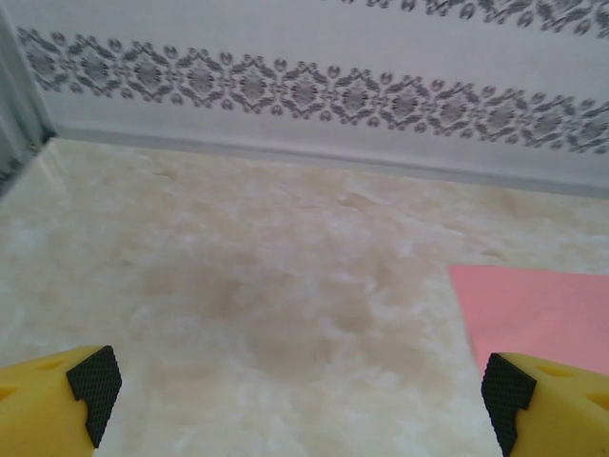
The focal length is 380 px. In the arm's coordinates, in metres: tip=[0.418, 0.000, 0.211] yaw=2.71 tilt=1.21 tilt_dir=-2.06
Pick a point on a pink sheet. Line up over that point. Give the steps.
Pink sheet: at (542, 314)
Going straight down, the gripper lands: below the picture
Gap right in the picture ~ 0.259 m
Gap up in the picture ~ 0.145 m
Picture right, in the arm's axes = (cos(yaw), sin(yaw)) = (cos(2.71), sin(2.71)) = (-0.908, 0.418)
Picture up, in the arm's axes = (-sin(yaw), cos(yaw)) = (-0.418, -0.908)
Move = gap right * picture right + gap up * picture up = 0.259 * (-0.908, 0.418) + 0.145 * (-0.418, -0.908) = (-0.296, -0.023) m
New position = tip + move = (0.418, 0.000) + (-0.296, -0.023) = (0.122, -0.023) m
Distance to move = sqrt((-0.296)**2 + (-0.023)**2) = 0.297 m
Lined up before moving (within 0.02 m)? 0.297 >= 0.02, so no
